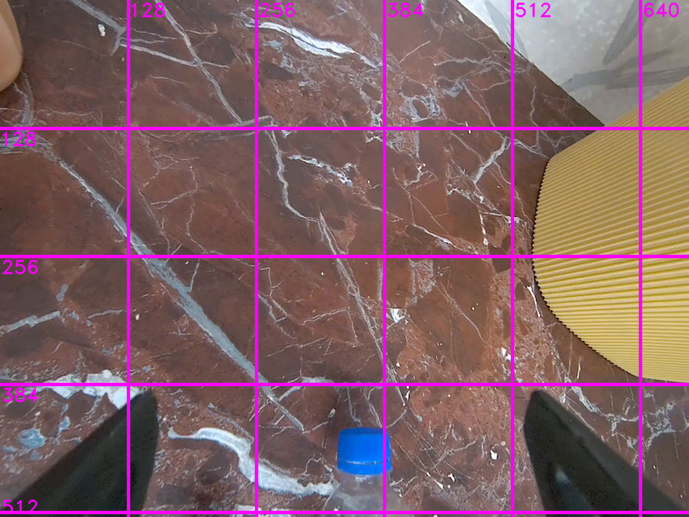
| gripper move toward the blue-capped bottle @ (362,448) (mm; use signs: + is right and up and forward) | 14, -115, 65 |
